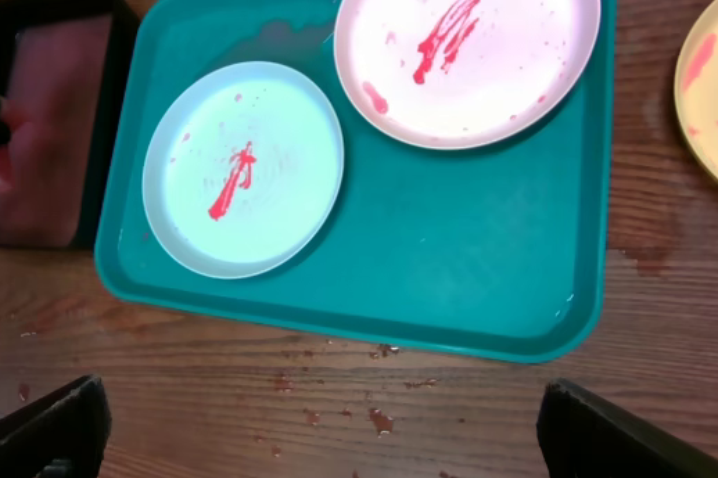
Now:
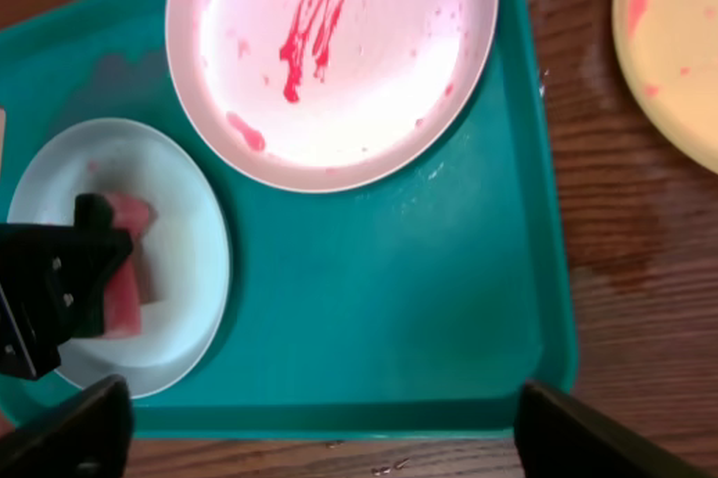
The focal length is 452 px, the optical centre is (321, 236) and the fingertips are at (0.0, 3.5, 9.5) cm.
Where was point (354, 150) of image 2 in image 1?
[456, 128]
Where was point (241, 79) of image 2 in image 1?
[383, 59]
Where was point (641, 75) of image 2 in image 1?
[687, 120]
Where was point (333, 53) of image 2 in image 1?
[460, 55]
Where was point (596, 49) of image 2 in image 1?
[657, 96]
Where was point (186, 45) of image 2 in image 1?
[349, 24]
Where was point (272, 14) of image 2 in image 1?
[420, 18]
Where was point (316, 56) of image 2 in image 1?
[446, 54]
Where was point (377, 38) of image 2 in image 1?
[496, 51]
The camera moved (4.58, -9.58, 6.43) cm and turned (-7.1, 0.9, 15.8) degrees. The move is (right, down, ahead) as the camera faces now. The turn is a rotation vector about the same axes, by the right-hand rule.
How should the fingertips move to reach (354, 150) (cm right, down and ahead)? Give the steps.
In image 1: (456, 128)
Lens distortion: small
Without the rotation = (456, 128) rotated by (7.1, -0.9, -15.8) degrees = (410, 34)
Parallax in y = 34 - 150 = -116 px
Pixels from centre = 34 - 236 = -202 px
Depth = (focal length × move down - pixels from centre × move ahead) / parallax = (452 × (-9.58) - (-202) × 6.43) / (-116) = (-4330.16 - (-1298.86)) / (-116) = -3031.3 / (-116) = 26.1 cm
Right of the camera = (x - centre x) × depth / focal length = (354 - 321) × 26.1 / 452 = 1.9 cm
Down from the camera = (y - centre y) × depth / focal length = (150 - 236) × 26.1 / 452 = -5.0 cm
From the fingertips = (right, down, depth) - fingertips = (1.9, -5.0, 26.1) - (0.0, 3.5, 9.5) = (1.9, -8.5, 16.6) cm
Between the fingers? no
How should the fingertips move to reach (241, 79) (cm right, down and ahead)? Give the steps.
In image 1: (383, 59)
Lens distortion: small
Without the rotation = (383, 59) rotated by (7.1, -0.9, -15.8) degrees = (318, -18)
Parallax in y = -18 - 79 = -97 px
Pixels from centre = -18 - 236 = -254 px
Depth = (focal length × move down - pixels from centre × move ahead) / parallax = (452 × (-9.58) - (-254) × 6.43) / (-97) = (-4330.16 - (-1633.22)) / (-97) = -2696.94 / (-97) = 27.8 cm
Right of the camera = (x - centre x) × depth / focal length = (241 - 321) × 27.8 / 452 = -4.9 cm
Down from the camera = (y - centre y) × depth / focal length = (79 - 236) × 27.8 / 452 = -9.7 cm
From the fingertips = (right, down, depth) - fingertips = (-4.9, -9.7, 27.8) - (0.0, 3.5, 9.5) = (-4.9, -13.2, 18.3) cm
Between the fingers? no
